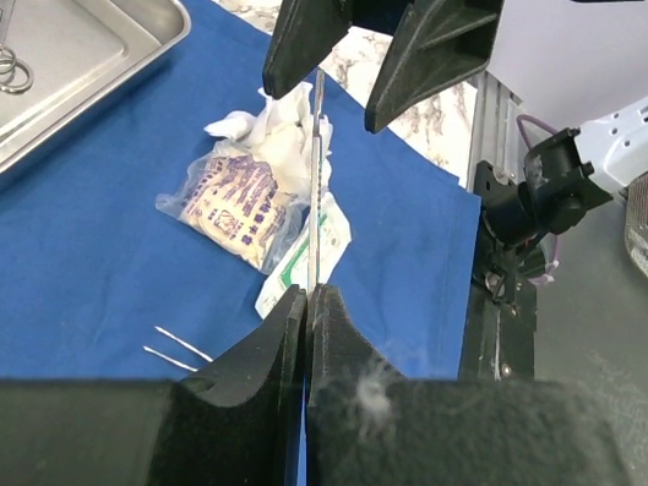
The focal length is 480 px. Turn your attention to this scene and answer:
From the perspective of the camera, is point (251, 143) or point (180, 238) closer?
point (180, 238)

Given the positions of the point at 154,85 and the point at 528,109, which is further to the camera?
the point at 528,109

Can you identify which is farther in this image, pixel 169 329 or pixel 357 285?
pixel 357 285

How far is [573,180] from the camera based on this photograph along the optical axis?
0.466 meters

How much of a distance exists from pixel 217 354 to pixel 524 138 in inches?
24.41

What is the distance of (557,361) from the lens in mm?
559

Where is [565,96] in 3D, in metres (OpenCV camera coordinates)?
(0.390, -0.237, 0.759)

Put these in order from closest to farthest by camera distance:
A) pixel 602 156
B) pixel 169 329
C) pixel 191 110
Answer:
1. pixel 169 329
2. pixel 191 110
3. pixel 602 156

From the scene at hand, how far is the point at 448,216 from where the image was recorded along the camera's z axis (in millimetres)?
549

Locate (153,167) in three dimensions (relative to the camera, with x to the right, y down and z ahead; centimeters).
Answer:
(-13.0, -5.8, 36.9)

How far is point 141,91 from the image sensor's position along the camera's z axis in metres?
0.392

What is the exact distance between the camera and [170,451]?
0.104 ft

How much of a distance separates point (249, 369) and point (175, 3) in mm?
400

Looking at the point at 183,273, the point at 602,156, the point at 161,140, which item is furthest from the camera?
the point at 602,156

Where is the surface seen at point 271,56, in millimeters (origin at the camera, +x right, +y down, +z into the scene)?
(-22, -77, 196)

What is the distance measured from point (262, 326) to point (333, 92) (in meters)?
0.443

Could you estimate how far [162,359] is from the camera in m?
0.313

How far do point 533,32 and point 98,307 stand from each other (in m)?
0.695

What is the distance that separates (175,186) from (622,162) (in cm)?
40.0

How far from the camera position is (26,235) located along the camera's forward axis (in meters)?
0.302

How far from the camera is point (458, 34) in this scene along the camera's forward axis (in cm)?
21.1

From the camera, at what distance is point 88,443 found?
0.101 ft

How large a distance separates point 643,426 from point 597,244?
269 mm
